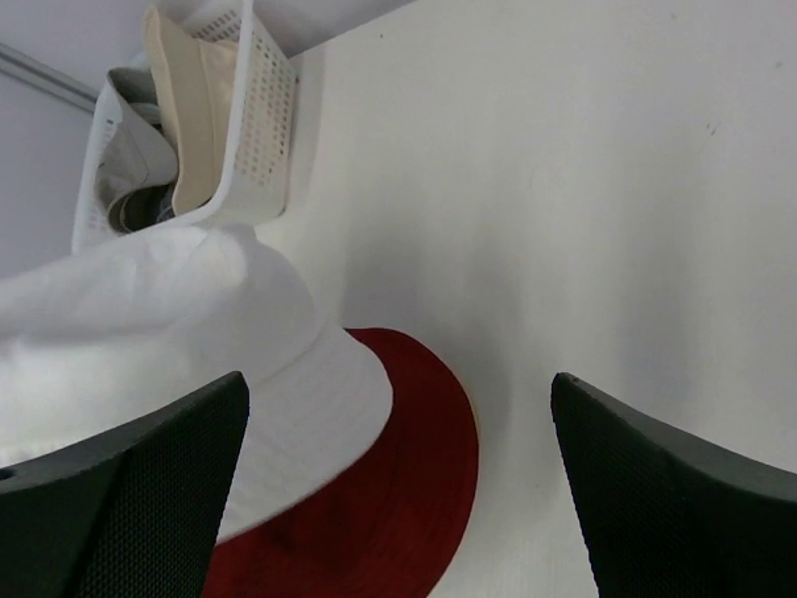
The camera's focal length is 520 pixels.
In the direction the gripper is pointing, how far off is the basket near <248, 197>? -> 35.0 cm
how much do we shift the wrist sideways to center the fingers on the basket near <248, 197> -> 16.0 cm to the left
